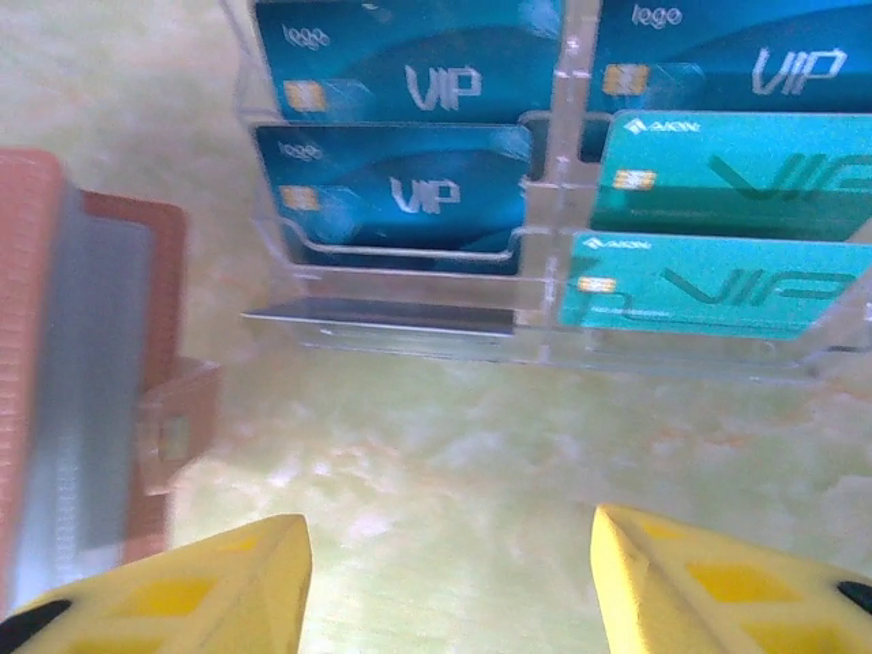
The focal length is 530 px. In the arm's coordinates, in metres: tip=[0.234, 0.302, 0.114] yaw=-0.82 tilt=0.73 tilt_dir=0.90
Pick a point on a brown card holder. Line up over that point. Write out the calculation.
Brown card holder: pixel (180, 387)
Spot straight below the gripper: (487, 508)
Error right in the image ~ -0.075 m
Error up in the image ~ 0.034 m
Image right, in the arm's axes = (cos(yaw), sin(yaw)) = (cos(-0.82), sin(-0.82)) = (0.682, -0.731)
Image up, in the arm's axes = (-sin(yaw), cos(yaw)) = (0.731, 0.682)
Move = error right * image right + error up * image up = -0.075 * (0.682, -0.731) + 0.034 * (0.731, 0.682) = (-0.026, 0.078) m
Target = tip + move = (0.234, 0.302) + (-0.026, 0.078) = (0.208, 0.380) m
Distance to move = sqrt((-0.026)**2 + 0.078**2) = 0.082 m
Lined up before the move (within 0.02 m)? 0.082 >= 0.02, so no
